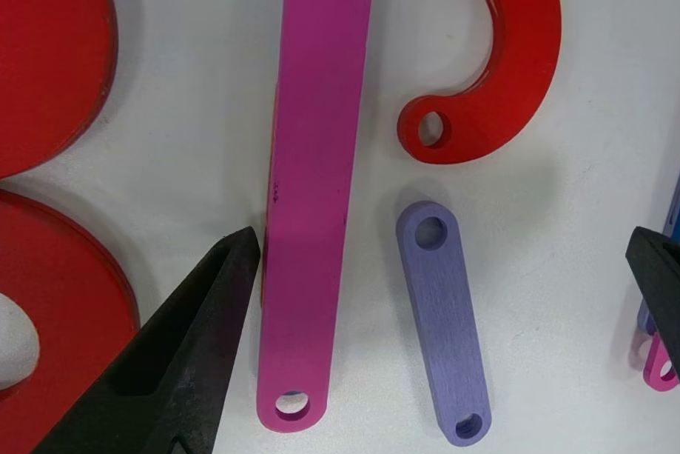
> how far is the pink bar located at x=311, y=215 from the lilac bar located at x=444, y=323 in real life
Around 54 millimetres
> What's the grasp width for the lilac bar located at x=444, y=323?
Around 19 millimetres
> I'd like to know which is nearer the camera: the lilac bar located at x=444, y=323 or the pink bar located at x=311, y=215.
The pink bar
